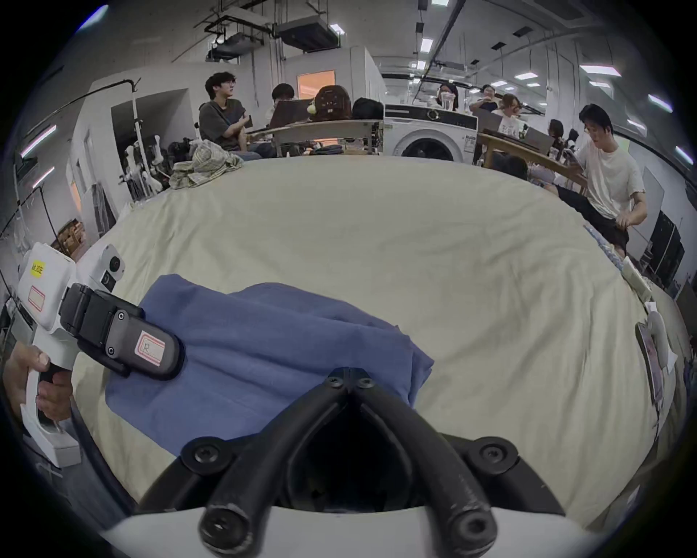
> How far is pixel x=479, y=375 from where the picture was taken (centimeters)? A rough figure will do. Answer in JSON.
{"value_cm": 13}
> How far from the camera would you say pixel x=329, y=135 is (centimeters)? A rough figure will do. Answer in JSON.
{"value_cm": 121}
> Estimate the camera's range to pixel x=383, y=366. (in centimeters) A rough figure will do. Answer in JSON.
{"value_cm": 11}
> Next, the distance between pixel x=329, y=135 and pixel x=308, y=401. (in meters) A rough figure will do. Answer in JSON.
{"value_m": 1.56}
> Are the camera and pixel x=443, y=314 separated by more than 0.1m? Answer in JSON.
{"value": true}
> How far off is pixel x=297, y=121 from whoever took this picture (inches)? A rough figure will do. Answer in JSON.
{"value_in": 50}
